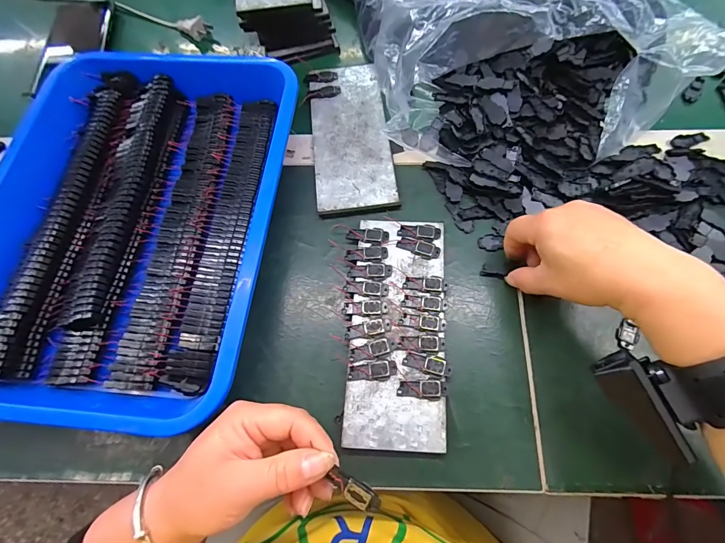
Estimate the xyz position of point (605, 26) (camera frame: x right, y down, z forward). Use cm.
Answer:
(22.5, -22.7, 32.8)

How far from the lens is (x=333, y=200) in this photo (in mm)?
362

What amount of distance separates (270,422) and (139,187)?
0.262m

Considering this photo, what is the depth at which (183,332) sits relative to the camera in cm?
31.5

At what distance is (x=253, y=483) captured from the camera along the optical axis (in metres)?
0.212

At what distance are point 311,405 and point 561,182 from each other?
30.7 cm

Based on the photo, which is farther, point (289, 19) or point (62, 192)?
point (289, 19)

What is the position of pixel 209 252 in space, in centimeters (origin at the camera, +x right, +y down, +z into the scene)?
(-13.8, -1.7, 34.0)

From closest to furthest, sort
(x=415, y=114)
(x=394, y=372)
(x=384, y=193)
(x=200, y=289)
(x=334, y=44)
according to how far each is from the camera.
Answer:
(x=394, y=372), (x=200, y=289), (x=384, y=193), (x=415, y=114), (x=334, y=44)

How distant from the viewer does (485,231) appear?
345 mm

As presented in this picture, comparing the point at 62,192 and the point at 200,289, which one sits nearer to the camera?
the point at 200,289

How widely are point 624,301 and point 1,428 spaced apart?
48.2 cm

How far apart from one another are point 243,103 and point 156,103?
3.39 inches

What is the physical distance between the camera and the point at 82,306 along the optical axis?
1.012 ft

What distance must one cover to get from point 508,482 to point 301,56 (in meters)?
0.487

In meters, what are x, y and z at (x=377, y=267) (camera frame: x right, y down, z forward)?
(0.014, -0.004, 0.330)

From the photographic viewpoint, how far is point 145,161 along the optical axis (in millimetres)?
367

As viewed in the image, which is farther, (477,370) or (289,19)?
(289,19)

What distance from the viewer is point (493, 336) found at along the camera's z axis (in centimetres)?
30.9

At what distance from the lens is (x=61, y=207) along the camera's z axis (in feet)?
1.160

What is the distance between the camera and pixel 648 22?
36.2 cm

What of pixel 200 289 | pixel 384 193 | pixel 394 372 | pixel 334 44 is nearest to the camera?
pixel 394 372

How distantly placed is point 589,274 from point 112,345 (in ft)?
1.221
